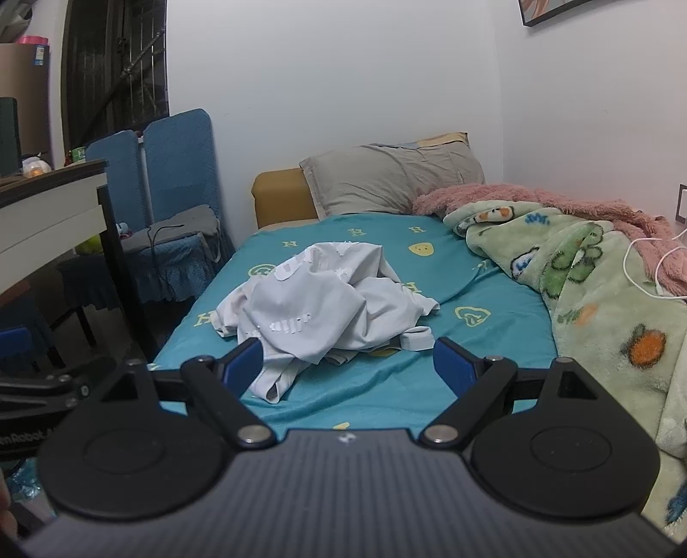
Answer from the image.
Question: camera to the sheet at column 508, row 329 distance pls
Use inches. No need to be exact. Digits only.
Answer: 19

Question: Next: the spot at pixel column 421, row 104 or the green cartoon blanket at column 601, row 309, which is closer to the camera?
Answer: green cartoon blanket at column 601, row 309

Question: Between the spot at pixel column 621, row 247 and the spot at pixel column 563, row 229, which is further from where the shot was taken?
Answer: spot at pixel column 563, row 229

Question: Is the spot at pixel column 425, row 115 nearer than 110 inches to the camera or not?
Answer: Yes.

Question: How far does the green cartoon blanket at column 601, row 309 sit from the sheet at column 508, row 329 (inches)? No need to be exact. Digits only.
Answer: 7

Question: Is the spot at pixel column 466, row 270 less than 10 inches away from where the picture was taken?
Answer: No.

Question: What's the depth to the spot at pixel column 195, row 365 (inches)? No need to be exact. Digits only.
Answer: 3

